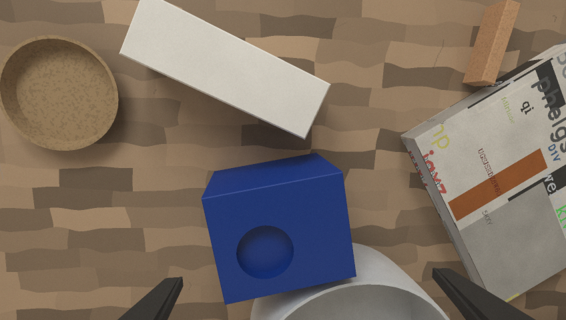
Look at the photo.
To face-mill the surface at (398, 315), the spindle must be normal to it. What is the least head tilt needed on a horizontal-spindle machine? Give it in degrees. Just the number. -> 90
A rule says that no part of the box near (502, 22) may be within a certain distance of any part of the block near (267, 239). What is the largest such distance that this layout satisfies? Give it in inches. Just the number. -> 5
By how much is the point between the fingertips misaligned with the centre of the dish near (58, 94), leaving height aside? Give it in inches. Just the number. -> 6
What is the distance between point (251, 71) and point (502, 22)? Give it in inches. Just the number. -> 7
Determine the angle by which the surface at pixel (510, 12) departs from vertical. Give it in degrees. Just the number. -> 90
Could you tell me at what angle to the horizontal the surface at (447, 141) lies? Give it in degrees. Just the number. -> 0
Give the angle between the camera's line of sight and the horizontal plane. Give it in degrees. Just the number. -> 78
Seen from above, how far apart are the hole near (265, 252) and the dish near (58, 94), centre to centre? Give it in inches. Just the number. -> 6
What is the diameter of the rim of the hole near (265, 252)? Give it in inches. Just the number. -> 1
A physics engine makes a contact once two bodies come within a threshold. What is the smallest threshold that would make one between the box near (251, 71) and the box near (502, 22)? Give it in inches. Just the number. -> 4
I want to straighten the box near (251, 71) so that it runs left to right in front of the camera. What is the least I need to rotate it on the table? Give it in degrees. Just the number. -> 25
